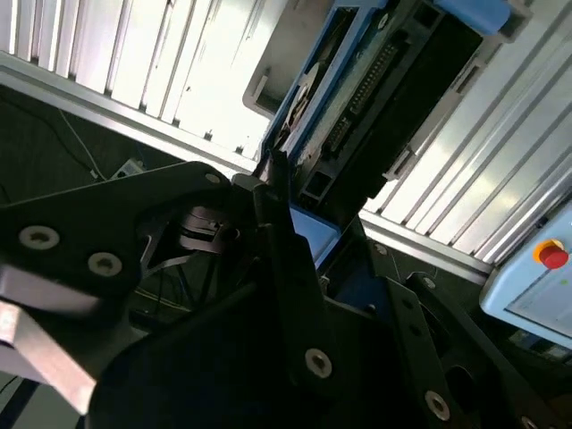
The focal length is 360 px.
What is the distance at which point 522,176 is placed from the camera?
44.1 cm

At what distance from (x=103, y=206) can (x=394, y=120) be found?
8.1 centimetres

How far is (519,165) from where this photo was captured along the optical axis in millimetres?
434

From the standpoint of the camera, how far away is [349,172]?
0.113 m

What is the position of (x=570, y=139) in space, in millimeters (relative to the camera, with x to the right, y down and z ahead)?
(340, -87, 416)

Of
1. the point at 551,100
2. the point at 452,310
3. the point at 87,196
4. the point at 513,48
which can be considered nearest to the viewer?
the point at 87,196

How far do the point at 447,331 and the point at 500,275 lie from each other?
462mm

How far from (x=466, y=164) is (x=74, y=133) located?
4.289ft

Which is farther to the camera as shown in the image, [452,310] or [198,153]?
[198,153]

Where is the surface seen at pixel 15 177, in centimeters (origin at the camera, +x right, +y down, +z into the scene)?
(-104.4, -13.8, 136.3)

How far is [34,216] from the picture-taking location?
67 mm

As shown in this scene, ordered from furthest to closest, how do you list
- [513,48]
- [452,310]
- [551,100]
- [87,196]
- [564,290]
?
[564,290] → [551,100] → [513,48] → [452,310] → [87,196]

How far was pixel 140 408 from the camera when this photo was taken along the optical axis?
0.170 feet

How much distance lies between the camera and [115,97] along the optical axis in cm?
39.8

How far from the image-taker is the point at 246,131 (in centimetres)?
42.0

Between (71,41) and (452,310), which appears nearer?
(452,310)

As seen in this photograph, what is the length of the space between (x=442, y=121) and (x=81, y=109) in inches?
16.34

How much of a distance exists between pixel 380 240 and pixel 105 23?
417mm

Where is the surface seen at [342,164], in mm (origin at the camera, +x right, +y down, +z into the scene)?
(19, -15, 113)

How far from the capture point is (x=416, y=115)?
0.338ft

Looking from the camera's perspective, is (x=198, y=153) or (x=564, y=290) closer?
(x=198, y=153)

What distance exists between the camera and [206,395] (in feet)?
0.189

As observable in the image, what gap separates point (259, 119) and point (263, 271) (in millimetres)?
351
